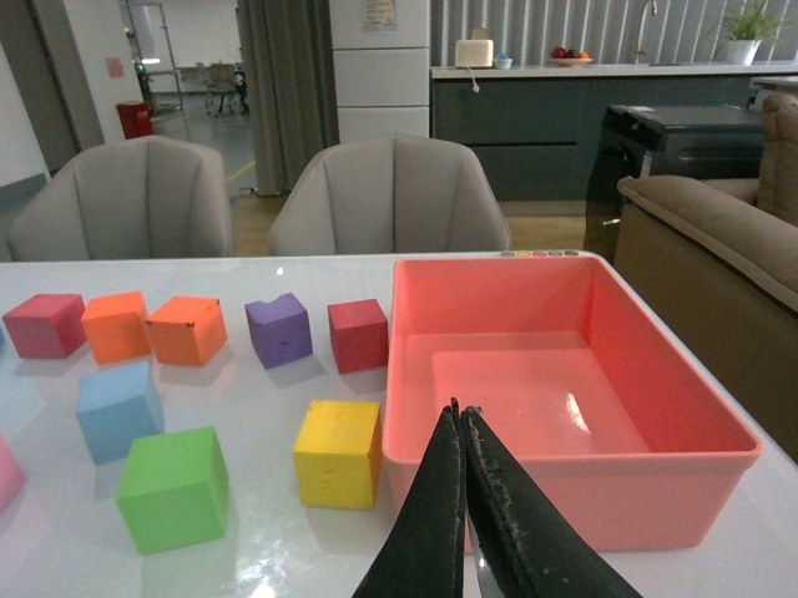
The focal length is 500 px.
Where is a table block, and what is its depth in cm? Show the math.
Position in the image: (45, 329)
Edge pixels: (44, 294), (44, 358)
Size in pixels = 358 - 294 = 64 px
Real size: about 8.1 cm
Distance from the camera = focal length * real size / size in pixels = 500 * 8.1 / 64 = 63.3 cm
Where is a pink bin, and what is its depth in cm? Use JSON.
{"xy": [611, 414], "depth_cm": 49.2}
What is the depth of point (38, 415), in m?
0.522
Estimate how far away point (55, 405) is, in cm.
53.7
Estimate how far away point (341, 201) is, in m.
1.066
